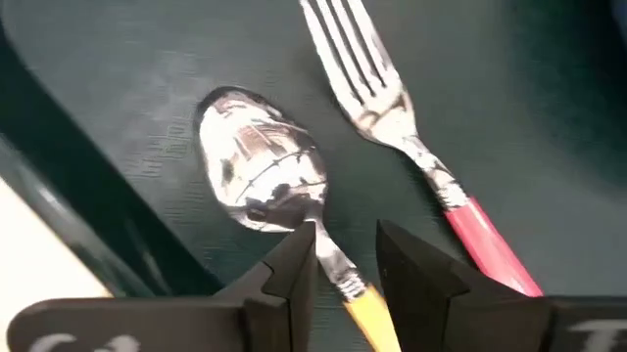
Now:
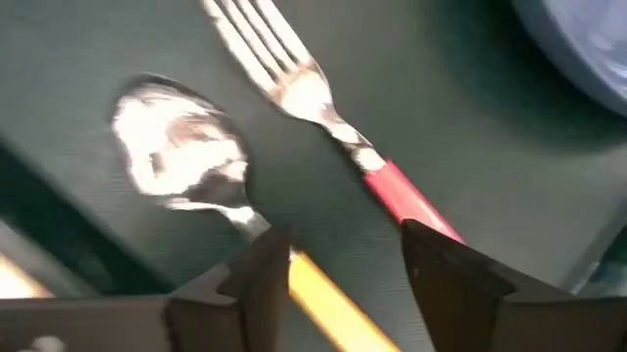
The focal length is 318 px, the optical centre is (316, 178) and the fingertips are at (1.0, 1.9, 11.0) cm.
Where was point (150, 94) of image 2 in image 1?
[233, 101]
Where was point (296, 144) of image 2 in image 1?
[375, 170]
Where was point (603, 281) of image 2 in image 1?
out of view
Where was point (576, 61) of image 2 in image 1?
out of view
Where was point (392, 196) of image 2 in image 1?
[473, 237]
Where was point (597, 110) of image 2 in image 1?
out of view
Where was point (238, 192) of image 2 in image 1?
[315, 215]
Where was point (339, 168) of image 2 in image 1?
[419, 201]
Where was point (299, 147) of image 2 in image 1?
[378, 174]
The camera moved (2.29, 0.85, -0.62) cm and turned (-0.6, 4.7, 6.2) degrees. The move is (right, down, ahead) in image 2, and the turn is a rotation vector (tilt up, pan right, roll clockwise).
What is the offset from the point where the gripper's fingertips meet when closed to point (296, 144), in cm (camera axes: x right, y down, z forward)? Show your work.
Same point in image 1: (375, 170)
Lens distortion: small
Corrected for the turn = (375, 170) rotated by (0.6, -4.7, -6.2) degrees = (347, 162)
Shift in x = 347 - 296 = 51 px
Pixels from centre = 347 - 316 = 31 px
Depth = (focal length × move right - pixels from centre × move ahead) / shift = (318 × 2.29 - 31 × (-0.62)) / 51 = (728.22 - (-19.22)) / 51 = 747.44 / 51 = 14.7 cm
Right of the camera = (x - centre x) × depth / focal length = (296 - 316) × 14.7 / 318 = -0.9 cm
Down from the camera = (y - centre y) × depth / focal length = (144 - 178) × 14.7 / 318 = -1.6 cm
From the fingertips = (right, down, depth) - fingertips = (-0.9, -1.6, 14.7) - (1.0, 1.9, 11.0) = (-1.9, -3.5, 3.7) cm
Between the fingers? no
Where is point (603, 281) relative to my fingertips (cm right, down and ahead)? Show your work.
Same point in image 1: out of view, so can't triangulate
Depth by eye ≈ 17.1 cm
Right of the camera ≈ 15.7 cm
Down from the camera ≈ 5.6 cm
From the fingertips = (right, down, depth) - fingertips = (15.7, 5.6, 17.1) - (1.0, 1.9, 11.0) = (14.7, 3.7, 6.1) cm
Between the fingers? no
